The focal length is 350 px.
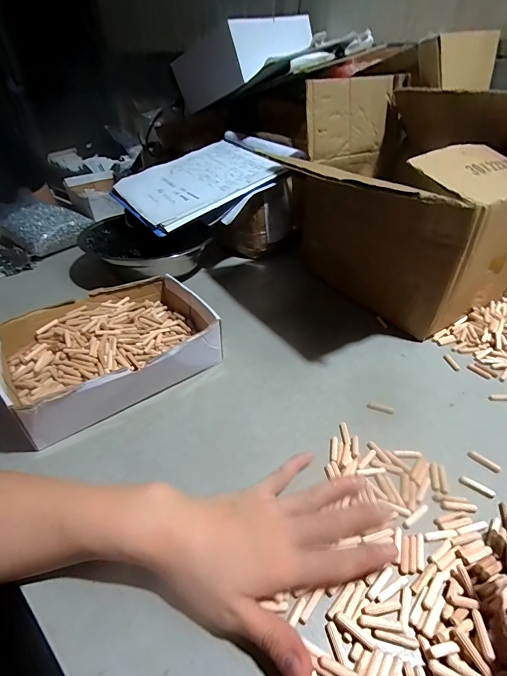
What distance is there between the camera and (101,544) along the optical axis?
0.247 m

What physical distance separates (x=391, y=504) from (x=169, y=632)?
0.676 ft

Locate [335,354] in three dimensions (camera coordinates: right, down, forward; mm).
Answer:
(117, 24, 495)

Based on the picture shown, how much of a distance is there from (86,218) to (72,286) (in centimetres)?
21.1

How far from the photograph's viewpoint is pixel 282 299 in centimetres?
61.6

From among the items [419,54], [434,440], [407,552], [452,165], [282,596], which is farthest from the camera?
[419,54]

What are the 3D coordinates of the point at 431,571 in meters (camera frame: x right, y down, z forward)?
(0.141, 0.184, 0.274)

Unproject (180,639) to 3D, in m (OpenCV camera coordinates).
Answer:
(-0.051, 0.210, 0.242)

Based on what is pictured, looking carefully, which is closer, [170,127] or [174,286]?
[174,286]

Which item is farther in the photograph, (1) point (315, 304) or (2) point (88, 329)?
(1) point (315, 304)

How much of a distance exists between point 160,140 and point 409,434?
1140mm

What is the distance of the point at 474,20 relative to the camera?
676 millimetres

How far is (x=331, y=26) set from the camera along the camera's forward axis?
84.7 cm

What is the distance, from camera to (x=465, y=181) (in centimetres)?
43.3

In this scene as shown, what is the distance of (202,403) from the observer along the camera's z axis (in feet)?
1.372

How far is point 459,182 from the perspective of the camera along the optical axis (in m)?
0.430

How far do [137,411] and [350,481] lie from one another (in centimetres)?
24.8

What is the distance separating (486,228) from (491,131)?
22.6cm

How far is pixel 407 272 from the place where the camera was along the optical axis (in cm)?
49.1

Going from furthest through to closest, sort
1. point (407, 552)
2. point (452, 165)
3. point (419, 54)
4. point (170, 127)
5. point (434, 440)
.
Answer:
point (170, 127) > point (419, 54) > point (452, 165) > point (434, 440) > point (407, 552)

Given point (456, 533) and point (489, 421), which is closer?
point (456, 533)

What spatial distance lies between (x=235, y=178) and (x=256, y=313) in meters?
0.272

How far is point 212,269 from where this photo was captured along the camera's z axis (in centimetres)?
71.9
